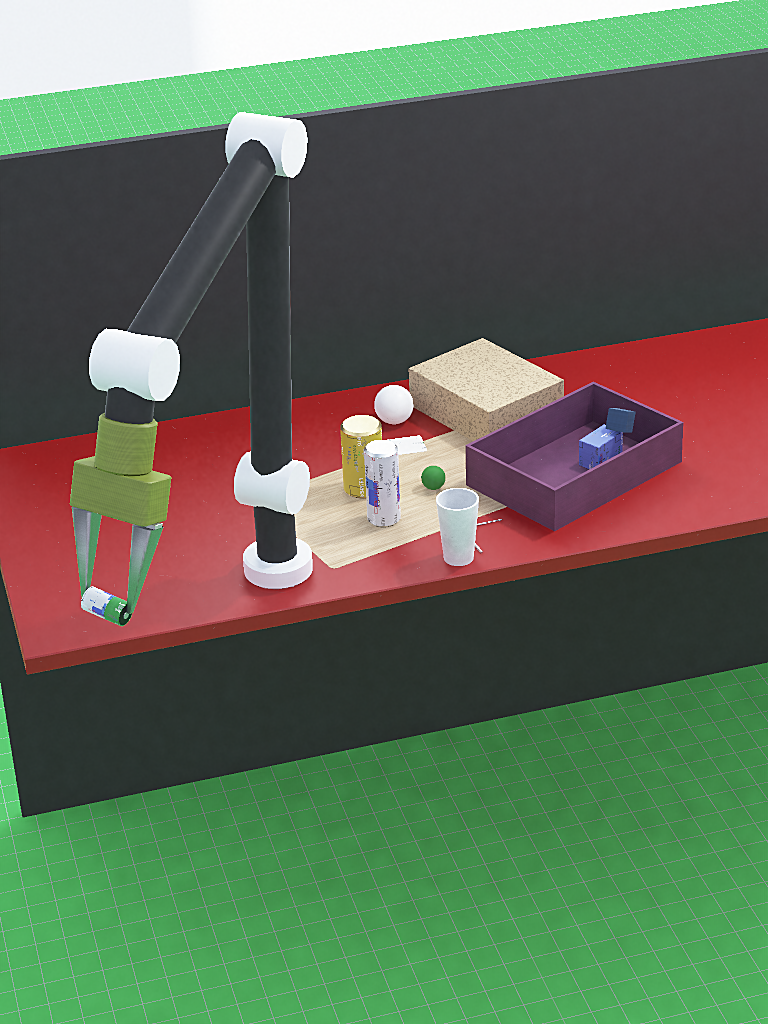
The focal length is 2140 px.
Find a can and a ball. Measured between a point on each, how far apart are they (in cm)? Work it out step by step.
Can: pixel (382, 483), depth ≈ 333.5 cm
Ball: pixel (393, 404), depth ≈ 362.0 cm
Offset in the image plane ≈ 13.9 cm
Depth offset = 362.0 − 333.5 = 28.5 cm
Straight-line distance = √(offset in the image plane² + depth offset²) = √(13.9² + 28.5²) = 31.7 cm
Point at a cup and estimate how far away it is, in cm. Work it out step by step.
Location: (458, 524)
Opposite edges: (457, 488), (457, 565)
Apparent size = 565 − 488 = 77 px
Physical size ≈ 11.8 cm
Distance from the camera = focal length × physical size / apparent size = 2140 × 11.8 / 77 = 327.9 cm
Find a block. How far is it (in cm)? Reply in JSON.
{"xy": [620, 420], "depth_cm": 348.8}
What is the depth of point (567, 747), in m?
4.341
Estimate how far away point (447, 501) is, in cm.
327.3
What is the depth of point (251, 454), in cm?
317.1
